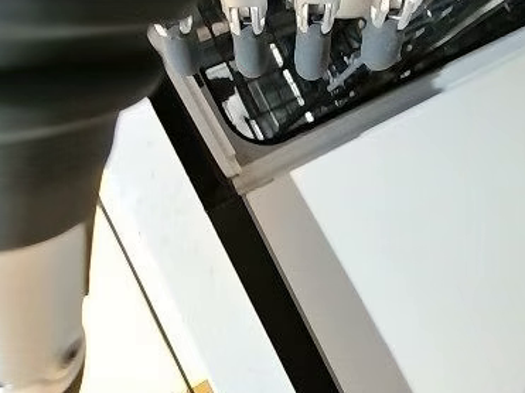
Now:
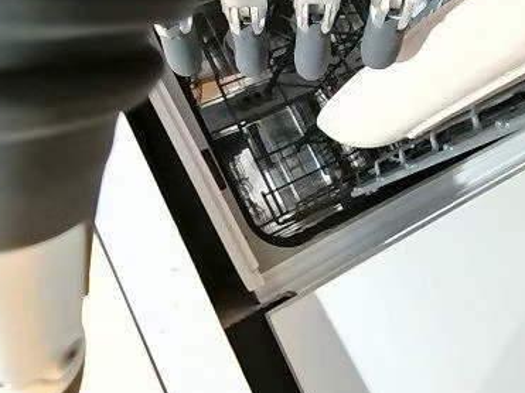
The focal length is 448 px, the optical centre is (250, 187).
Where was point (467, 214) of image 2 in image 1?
[440, 109]
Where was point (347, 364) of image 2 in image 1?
[320, 242]
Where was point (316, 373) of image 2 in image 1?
[291, 249]
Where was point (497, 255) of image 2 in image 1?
[467, 148]
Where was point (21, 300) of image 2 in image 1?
on the gripper
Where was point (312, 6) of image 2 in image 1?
on the gripper
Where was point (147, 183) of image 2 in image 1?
hidden
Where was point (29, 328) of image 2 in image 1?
on the gripper
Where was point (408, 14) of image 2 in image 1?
on the gripper
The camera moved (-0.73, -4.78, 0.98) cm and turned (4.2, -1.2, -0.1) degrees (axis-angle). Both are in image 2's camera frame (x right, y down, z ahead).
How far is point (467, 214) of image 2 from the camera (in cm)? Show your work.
Same point in image 1: (440, 109)
Lens distortion: small
Corrected for the turn = (440, 109) rotated by (-4.2, 1.2, 0.1) degrees = (449, 142)
Parallax in y = 142 - 214 = -72 px
Pixels from centre = 142 - 187 = -45 px
Depth = (focal length × move down - pixels from centre × move ahead) / parallax = (448 × (-4.78) - (-45) × 0.98) / (-72) = (-2141.44 - (-44.1)) / (-72) = -2097.34 / (-72) = 29.1 cm
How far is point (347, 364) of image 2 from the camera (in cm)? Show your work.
Same point in image 1: (320, 242)
Lens distortion: small
Corrected for the turn = (320, 242) rotated by (-4.2, 1.2, 0.1) degrees = (330, 276)
Parallax in y = 276 - 364 = -88 px
Pixels from centre = 276 - 187 = 89 px
Depth = (focal length × move down - pixels from centre × move ahead) / parallax = (448 × (-4.78) - 89 × 0.98) / (-88) = (-2141.44 - 87.22) / (-88) = -2228.66 / (-88) = 25.3 cm
